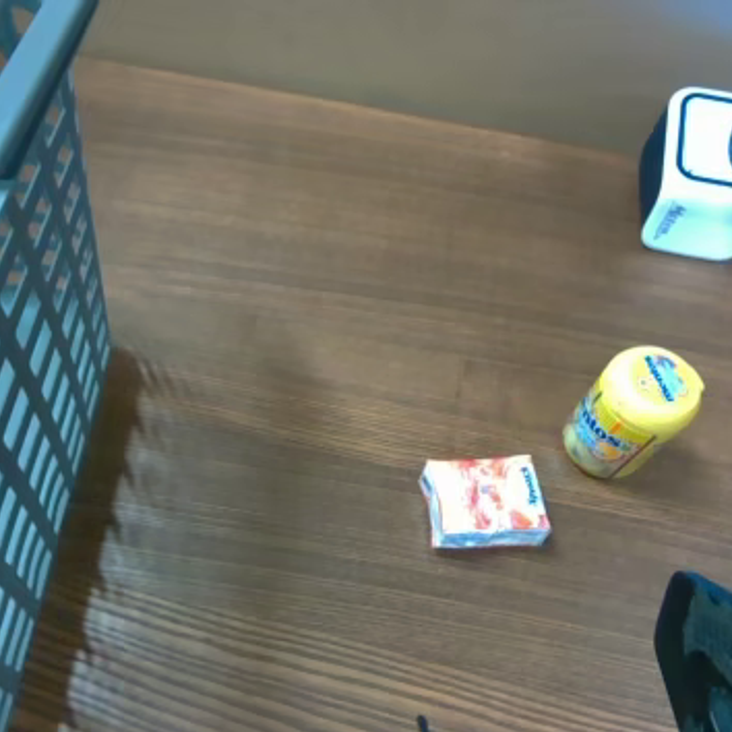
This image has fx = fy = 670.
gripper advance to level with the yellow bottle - 277 millimetres.
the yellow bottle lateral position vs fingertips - 187 millimetres right.
